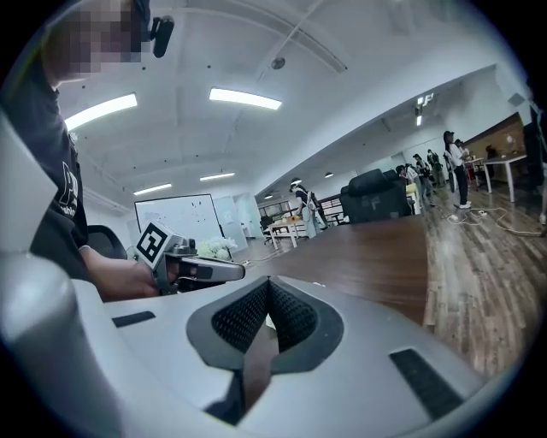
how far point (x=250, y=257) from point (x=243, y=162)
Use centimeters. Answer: ~399.2 centimeters
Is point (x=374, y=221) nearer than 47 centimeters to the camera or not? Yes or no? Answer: no
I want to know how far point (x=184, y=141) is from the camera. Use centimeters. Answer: ~300.6 centimeters
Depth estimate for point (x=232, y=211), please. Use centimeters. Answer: ~525.3 centimeters
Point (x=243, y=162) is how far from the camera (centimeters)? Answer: ~542.3 centimeters
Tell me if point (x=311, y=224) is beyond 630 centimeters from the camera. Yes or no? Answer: no
